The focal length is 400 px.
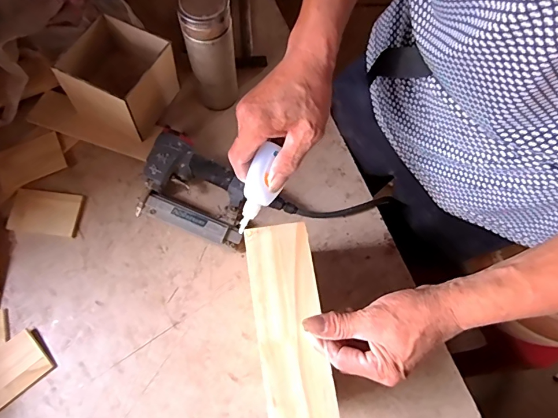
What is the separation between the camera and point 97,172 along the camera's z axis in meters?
0.658

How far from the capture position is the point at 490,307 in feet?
1.162

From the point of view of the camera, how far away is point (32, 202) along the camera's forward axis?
630mm

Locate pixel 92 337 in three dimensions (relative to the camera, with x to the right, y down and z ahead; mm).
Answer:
(-274, 189, 578)

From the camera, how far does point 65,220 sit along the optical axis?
2.059ft

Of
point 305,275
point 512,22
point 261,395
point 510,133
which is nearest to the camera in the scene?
point 512,22

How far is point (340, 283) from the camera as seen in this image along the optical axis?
625 mm

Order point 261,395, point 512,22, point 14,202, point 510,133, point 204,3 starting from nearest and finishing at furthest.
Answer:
point 512,22
point 510,133
point 204,3
point 261,395
point 14,202

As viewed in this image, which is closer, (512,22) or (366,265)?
(512,22)

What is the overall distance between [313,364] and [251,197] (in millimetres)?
181

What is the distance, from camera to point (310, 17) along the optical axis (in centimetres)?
37.9

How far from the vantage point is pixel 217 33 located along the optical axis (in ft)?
1.737

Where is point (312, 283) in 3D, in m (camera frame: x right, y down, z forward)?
(0.036, 0.079, 0.432)

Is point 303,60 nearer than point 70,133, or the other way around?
point 303,60

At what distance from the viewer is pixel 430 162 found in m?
0.499

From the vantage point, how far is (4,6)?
637 millimetres

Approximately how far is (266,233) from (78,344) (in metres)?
0.352

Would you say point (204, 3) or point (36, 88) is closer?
point (204, 3)

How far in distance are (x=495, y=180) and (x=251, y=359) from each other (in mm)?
395

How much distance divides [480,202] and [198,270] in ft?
1.313

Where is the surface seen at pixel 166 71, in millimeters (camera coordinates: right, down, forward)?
(-178, -217, 627)

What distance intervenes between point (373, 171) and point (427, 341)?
1.151 feet

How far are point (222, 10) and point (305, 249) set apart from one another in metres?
0.320
